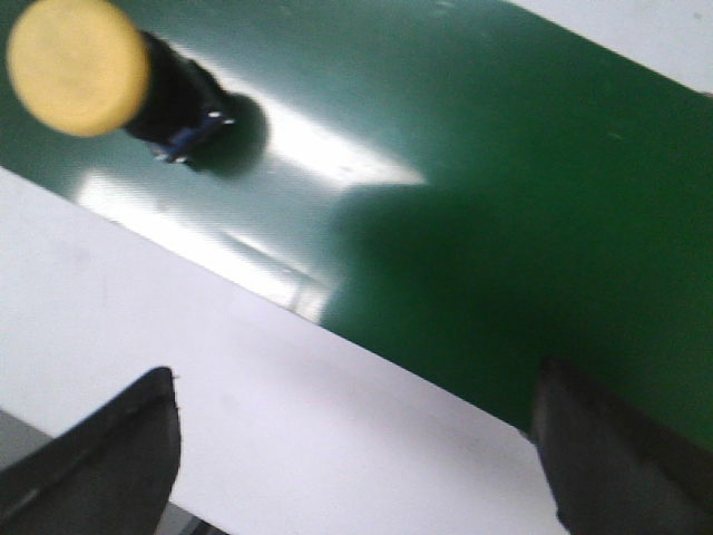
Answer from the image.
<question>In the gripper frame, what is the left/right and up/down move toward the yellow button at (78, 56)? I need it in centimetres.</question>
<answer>left by 6.6 centimetres and up by 6.9 centimetres</answer>
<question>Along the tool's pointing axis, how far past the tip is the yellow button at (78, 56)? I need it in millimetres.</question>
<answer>around 36 millimetres</answer>
